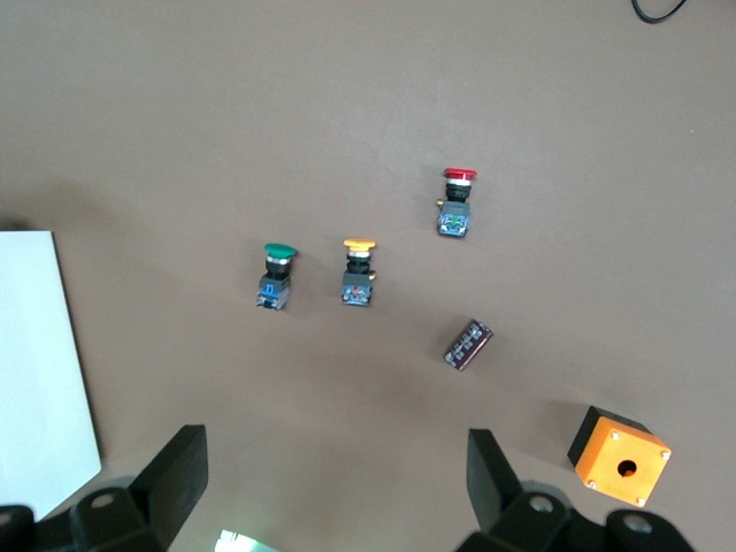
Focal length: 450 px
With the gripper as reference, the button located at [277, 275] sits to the left.
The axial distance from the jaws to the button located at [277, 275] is 396 mm.
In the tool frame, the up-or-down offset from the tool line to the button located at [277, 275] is 17 mm up.
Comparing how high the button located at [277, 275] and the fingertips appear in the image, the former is higher.
